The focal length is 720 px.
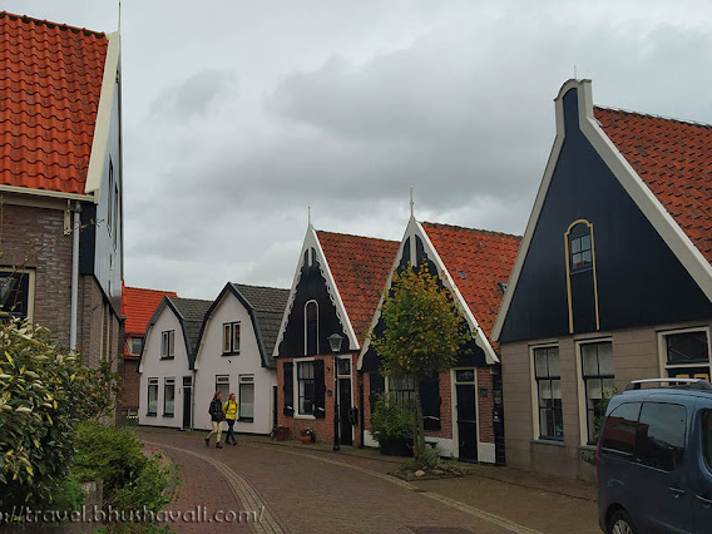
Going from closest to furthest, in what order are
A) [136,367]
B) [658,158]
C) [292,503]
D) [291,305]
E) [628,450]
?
[628,450] < [292,503] < [658,158] < [291,305] < [136,367]

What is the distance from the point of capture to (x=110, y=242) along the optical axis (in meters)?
14.2

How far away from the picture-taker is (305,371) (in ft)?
86.7

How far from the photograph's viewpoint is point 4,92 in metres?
11.5

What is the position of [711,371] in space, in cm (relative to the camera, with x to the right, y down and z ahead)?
(578, 170, 1176)

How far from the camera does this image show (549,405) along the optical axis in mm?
15674

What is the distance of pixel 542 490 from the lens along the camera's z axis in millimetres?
13625

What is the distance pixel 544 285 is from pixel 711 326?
4350 mm

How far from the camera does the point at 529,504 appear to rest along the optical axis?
1223cm

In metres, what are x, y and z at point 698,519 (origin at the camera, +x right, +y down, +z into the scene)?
(2.98, 2.20, 6.29)

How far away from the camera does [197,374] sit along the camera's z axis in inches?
1302

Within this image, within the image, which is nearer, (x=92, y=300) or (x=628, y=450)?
(x=628, y=450)

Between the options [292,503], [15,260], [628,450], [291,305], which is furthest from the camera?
[291,305]

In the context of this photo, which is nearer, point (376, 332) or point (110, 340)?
point (110, 340)

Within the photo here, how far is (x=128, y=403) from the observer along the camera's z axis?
43.0 metres

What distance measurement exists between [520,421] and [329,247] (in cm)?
1134

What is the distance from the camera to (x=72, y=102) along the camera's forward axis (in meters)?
11.9

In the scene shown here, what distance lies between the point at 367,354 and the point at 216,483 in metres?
8.67

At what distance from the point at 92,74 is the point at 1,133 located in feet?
7.65

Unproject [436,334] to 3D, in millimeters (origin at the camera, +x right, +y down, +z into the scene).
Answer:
(1787, 1485, 15923)

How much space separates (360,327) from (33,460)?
19.3 metres

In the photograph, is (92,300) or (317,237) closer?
(92,300)

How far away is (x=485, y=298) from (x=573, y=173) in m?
5.34
